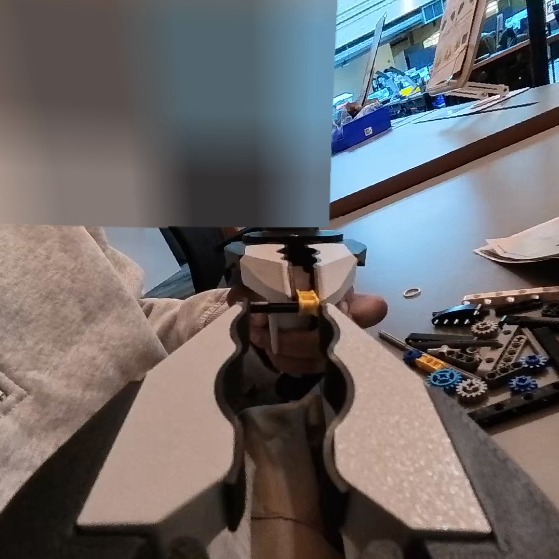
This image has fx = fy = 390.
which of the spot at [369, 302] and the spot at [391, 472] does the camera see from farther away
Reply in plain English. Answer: The farther one is the spot at [369, 302].
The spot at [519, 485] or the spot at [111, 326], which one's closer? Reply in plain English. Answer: The spot at [519, 485], by the look of it.
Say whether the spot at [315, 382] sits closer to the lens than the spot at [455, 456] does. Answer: no
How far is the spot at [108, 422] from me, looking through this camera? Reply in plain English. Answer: Depth: 3.1 in.
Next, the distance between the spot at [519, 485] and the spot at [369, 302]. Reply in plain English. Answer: Around 7.3 in, point to point.
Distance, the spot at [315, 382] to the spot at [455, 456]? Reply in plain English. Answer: Straight line: 8.5 in.
